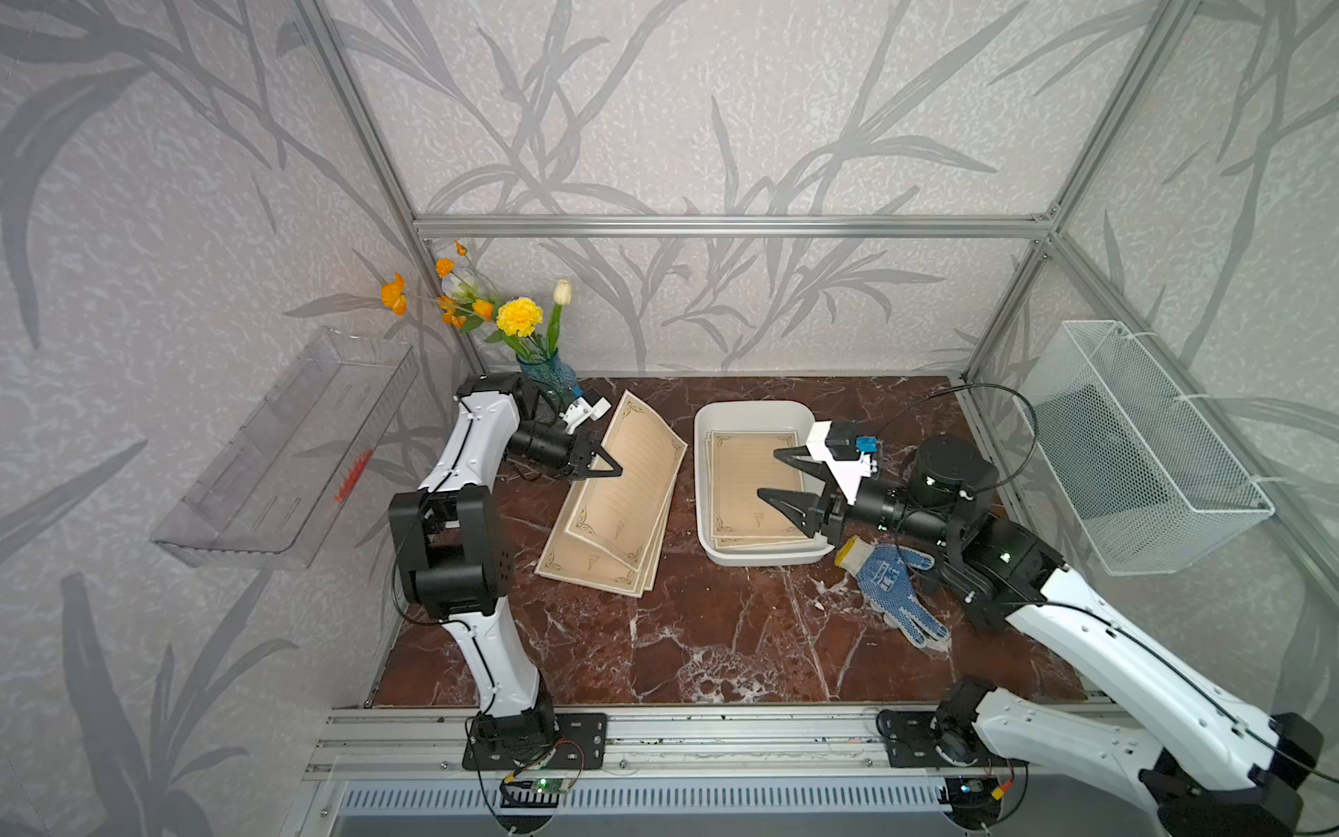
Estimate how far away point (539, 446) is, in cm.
74.7
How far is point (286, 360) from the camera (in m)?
0.702
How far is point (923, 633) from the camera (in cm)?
85.1
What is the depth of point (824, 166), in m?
0.906
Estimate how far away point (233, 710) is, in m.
0.627
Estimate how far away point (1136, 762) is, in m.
0.482
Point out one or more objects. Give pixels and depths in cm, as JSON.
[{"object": "yellow orange flower bouquet", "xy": [466, 296], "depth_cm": 101.4}, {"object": "blue dotted work glove", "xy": [886, 574], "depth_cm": 91.1}, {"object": "red pen", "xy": [358, 466], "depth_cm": 68.4}]
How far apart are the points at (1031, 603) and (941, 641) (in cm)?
45.0
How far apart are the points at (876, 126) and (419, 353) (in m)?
0.944
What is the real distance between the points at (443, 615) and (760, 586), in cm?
53.1
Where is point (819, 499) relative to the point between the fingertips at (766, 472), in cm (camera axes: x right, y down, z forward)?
4.7, 2.1, -6.9
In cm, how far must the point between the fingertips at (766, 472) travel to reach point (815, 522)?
8.8
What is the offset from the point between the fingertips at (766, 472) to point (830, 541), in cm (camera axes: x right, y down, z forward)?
6.6, 7.2, -4.1
